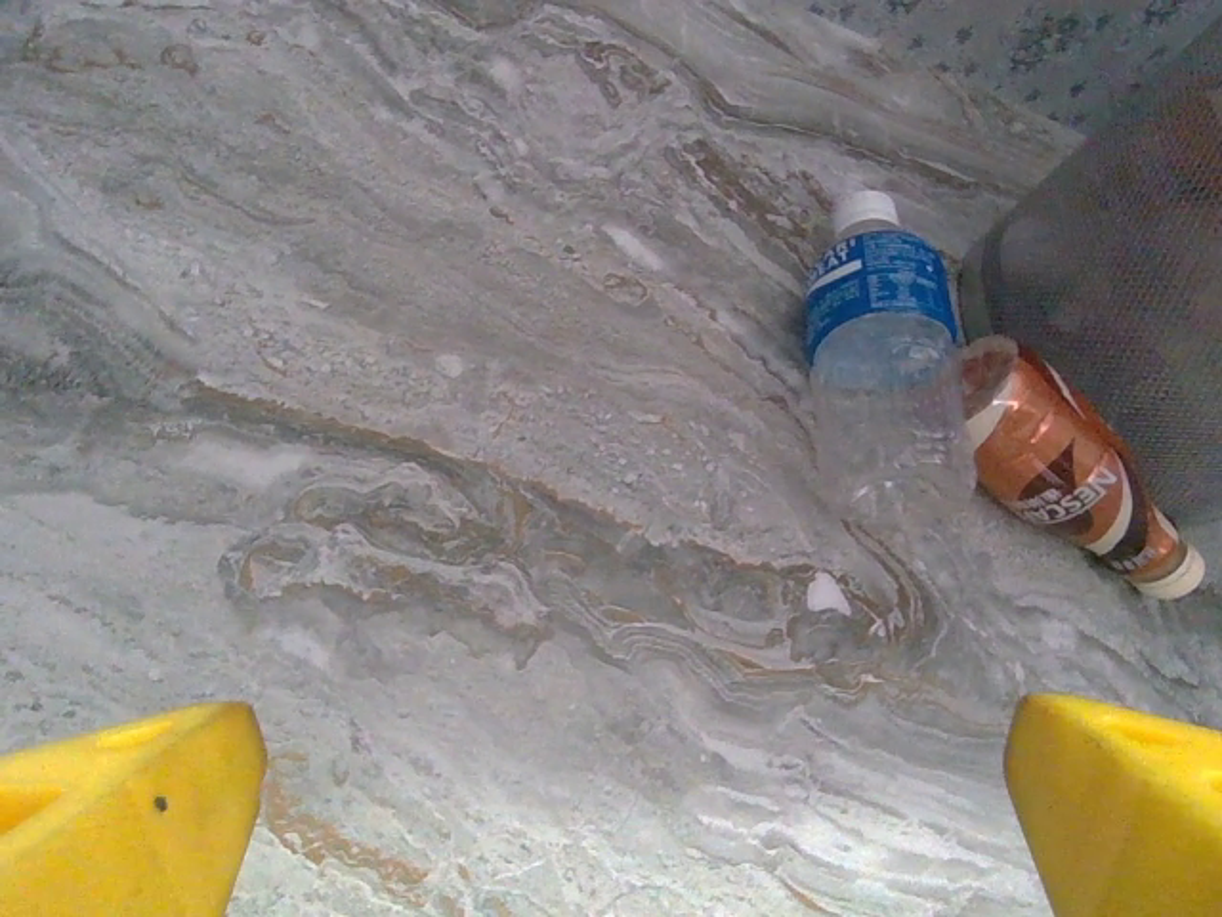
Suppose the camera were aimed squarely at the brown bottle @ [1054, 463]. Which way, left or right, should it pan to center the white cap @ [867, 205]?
left
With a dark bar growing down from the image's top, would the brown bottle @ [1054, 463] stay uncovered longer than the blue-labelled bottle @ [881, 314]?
yes
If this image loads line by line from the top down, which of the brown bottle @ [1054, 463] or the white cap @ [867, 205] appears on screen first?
the white cap
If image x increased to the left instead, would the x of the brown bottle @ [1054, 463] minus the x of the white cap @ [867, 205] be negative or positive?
negative
